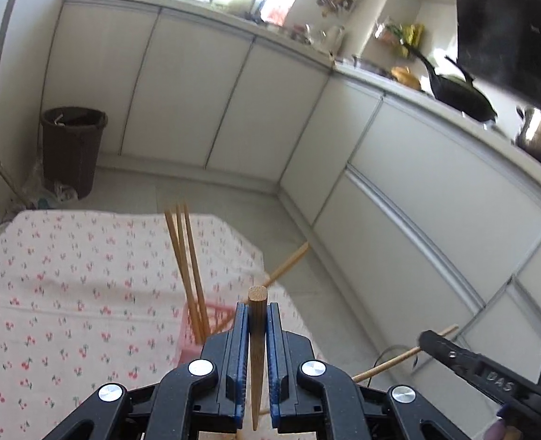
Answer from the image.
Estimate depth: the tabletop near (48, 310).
12.3 in
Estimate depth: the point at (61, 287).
13.8 in
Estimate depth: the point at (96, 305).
14.2 in
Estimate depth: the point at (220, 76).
42.8 in
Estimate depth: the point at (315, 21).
59.8 in
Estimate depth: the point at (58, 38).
28.1 in
